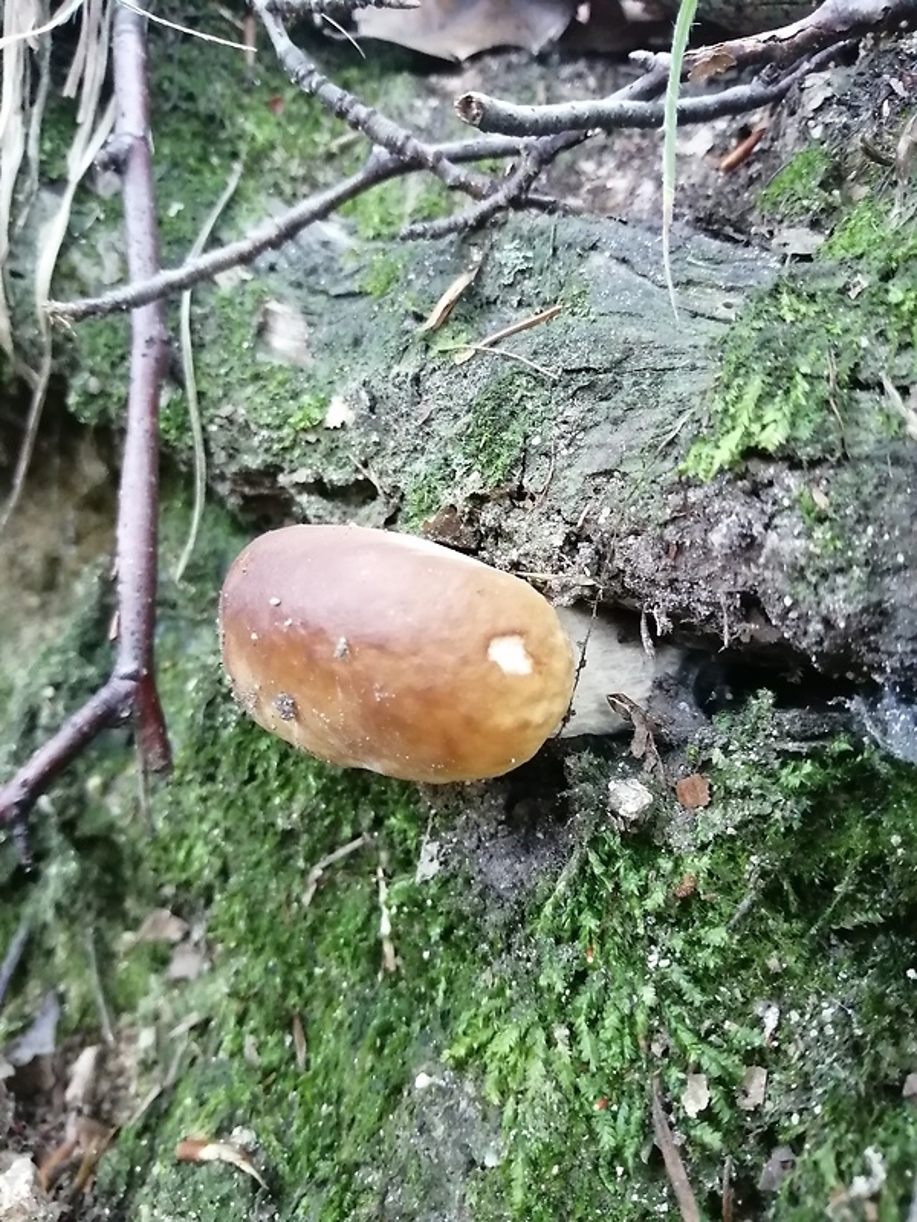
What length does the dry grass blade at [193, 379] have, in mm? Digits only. 107
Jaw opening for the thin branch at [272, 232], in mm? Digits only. 6
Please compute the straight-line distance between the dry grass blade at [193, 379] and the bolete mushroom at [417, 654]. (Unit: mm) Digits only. 119
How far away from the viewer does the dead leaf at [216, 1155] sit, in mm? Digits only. 266
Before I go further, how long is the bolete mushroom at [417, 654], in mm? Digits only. 79
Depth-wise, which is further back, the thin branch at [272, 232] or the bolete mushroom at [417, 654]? thin branch
